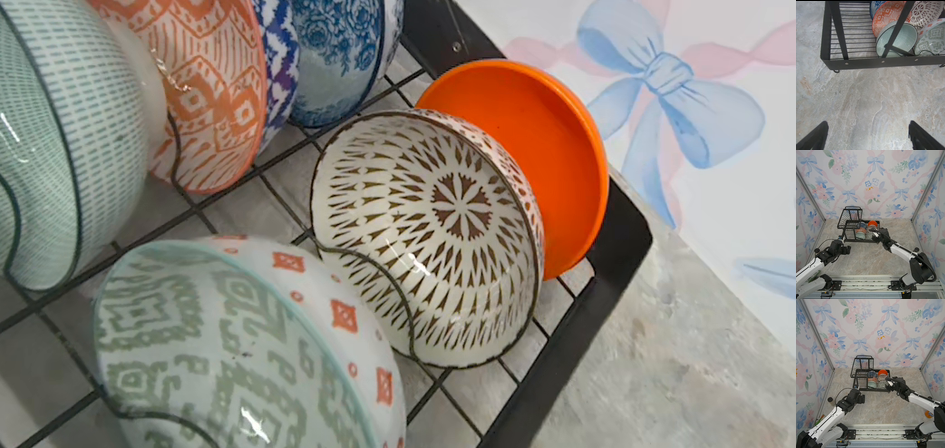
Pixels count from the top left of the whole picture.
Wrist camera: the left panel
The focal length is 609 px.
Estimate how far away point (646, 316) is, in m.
0.410
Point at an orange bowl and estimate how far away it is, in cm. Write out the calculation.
Pixel: (533, 131)
Edges: (469, 63), (598, 234)
Span in the image = √((598 - 469)² + (234 - 63)²) = 214 px
Real span ≈ 10.2 cm
Distance = focal length · real span / span in the image = 609 · 10.2 / 214 = 29.0 cm
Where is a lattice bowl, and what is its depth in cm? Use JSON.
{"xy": [438, 233], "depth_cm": 31.2}
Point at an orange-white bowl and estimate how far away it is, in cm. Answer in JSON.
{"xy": [175, 27], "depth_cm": 29.3}
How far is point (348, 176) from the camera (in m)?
0.289
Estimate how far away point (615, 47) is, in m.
0.438
